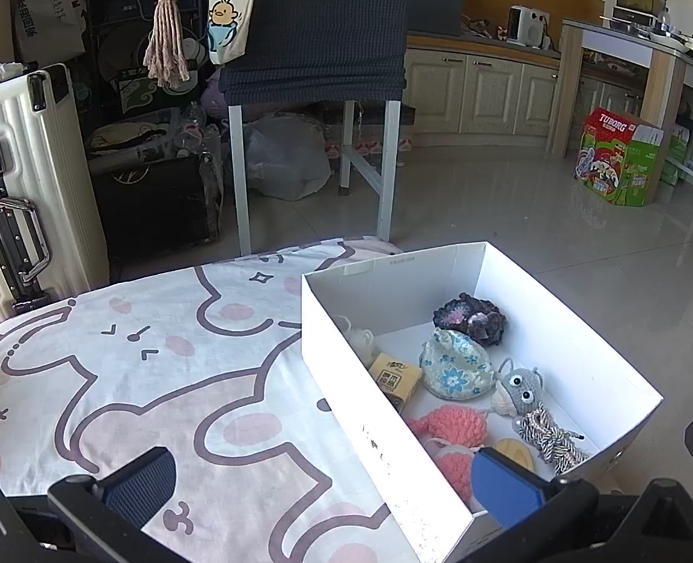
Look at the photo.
camera range to the ribbed cream hard-shell suitcase: 20 inches
